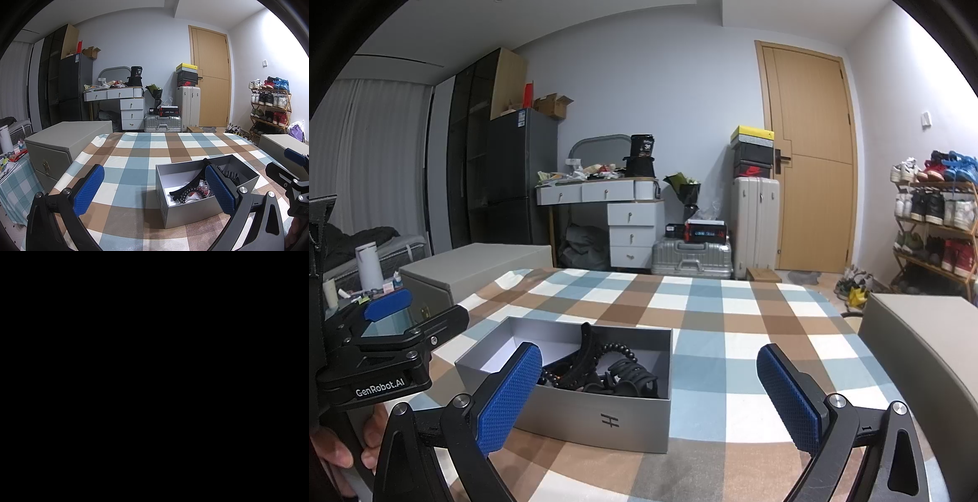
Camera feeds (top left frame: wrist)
Measure how much further back pixel x=217, y=101 is relative to the table at pixel x=135, y=152. Tell me briefly.
66.7 in farther.
Tell me the distance from the viewpoint to pixel x=139, y=116. Tell me briefly.
66.9 in, roughly.
pixel x=207, y=68 further than 40 in from cam
Yes
Give me the range from the camera to the open silver box at pixel x=195, y=209. Answer in a sentence.
The depth is 5.0 in.
Of pixel x=177, y=142 and the grey drawer chest at pixel x=58, y=143, which lies nearer to the camera? Answer in a sentence.
The closer one is the grey drawer chest at pixel x=58, y=143.
